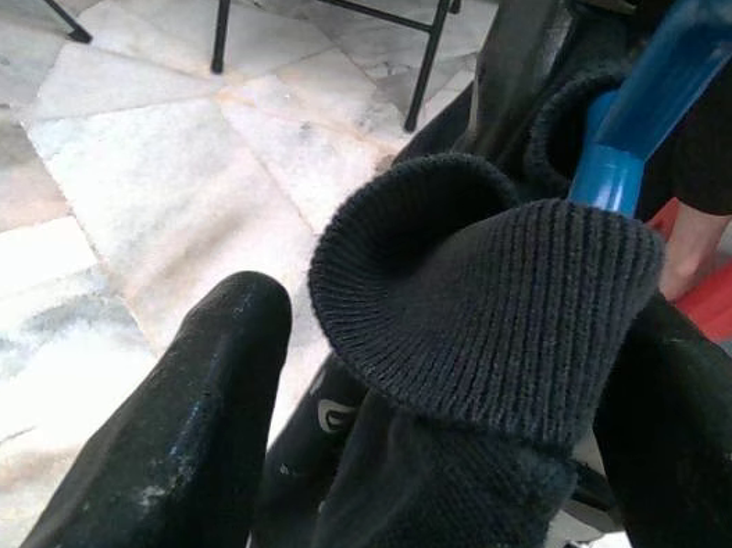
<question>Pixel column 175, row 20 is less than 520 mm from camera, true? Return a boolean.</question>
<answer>false</answer>
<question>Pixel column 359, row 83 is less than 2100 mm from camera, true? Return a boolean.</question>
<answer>true</answer>
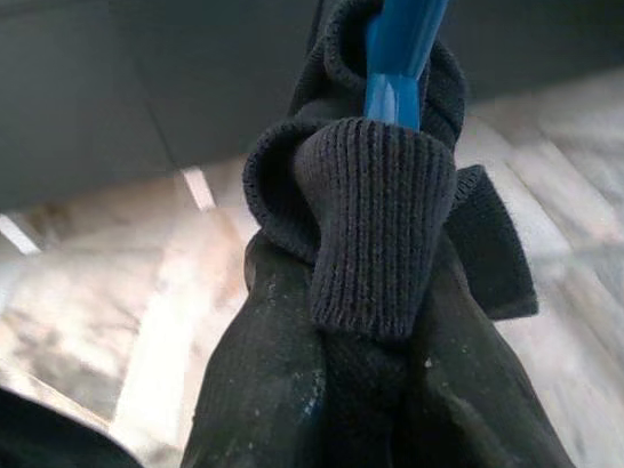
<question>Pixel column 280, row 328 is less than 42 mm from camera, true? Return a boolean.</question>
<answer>false</answer>
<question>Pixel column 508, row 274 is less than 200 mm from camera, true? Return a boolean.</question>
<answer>true</answer>
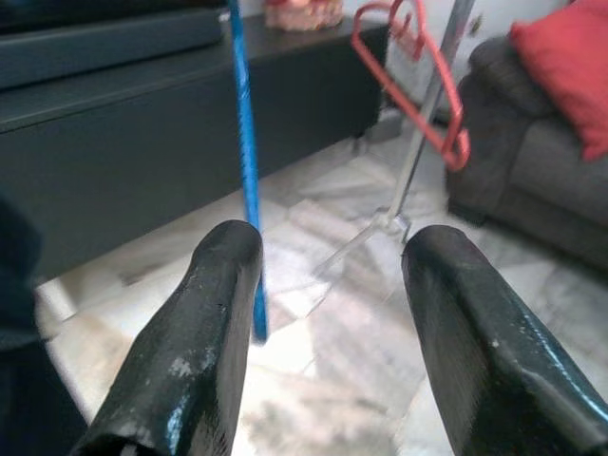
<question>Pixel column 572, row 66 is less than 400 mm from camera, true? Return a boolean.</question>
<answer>false</answer>
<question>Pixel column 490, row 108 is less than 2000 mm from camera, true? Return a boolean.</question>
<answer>true</answer>
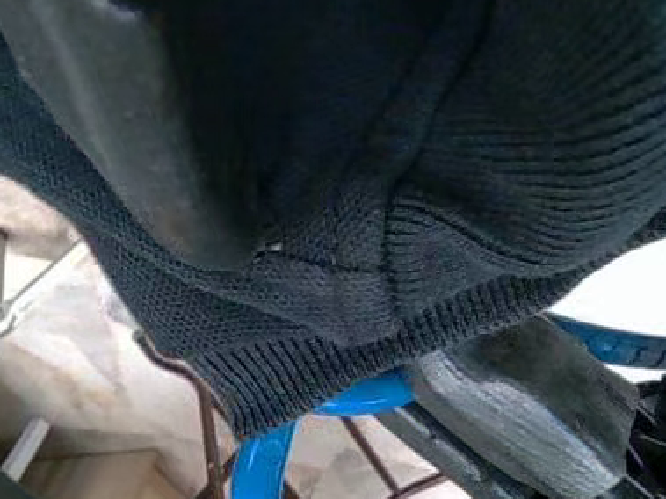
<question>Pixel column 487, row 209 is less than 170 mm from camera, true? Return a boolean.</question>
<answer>true</answer>
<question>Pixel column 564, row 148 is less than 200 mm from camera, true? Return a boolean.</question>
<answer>true</answer>
